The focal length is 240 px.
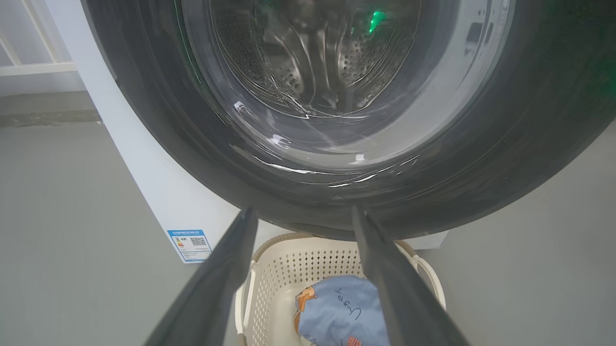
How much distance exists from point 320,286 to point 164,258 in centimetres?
39.4

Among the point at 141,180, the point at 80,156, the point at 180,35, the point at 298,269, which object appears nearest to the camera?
the point at 180,35

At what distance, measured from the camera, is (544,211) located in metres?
0.695

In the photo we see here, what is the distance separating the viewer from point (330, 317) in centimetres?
36.8

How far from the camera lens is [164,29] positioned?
26.4cm

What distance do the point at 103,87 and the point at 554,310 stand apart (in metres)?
0.879

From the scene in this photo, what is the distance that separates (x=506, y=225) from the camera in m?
0.650

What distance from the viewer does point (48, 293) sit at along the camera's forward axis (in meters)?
0.491

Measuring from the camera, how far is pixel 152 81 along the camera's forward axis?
0.279 metres

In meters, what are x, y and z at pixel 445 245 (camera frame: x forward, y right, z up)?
(0.598, 0.346, -0.186)

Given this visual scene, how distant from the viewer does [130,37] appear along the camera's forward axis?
0.829 feet

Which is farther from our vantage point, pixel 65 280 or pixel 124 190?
pixel 124 190

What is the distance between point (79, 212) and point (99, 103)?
22.69 inches

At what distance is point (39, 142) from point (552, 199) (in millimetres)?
1963

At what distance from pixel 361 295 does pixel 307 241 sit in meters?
0.135

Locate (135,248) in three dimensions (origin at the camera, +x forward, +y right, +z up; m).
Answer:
(0.586, -0.426, -0.186)

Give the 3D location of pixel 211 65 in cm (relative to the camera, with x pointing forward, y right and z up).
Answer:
(31.2, -12.1, 13.4)

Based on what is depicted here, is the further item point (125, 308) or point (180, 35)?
point (125, 308)

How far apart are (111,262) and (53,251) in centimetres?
17.7

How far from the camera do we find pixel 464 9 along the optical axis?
0.962 ft

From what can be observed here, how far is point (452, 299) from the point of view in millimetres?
489

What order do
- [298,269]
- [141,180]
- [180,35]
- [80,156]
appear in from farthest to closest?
1. [80,156]
2. [298,269]
3. [141,180]
4. [180,35]
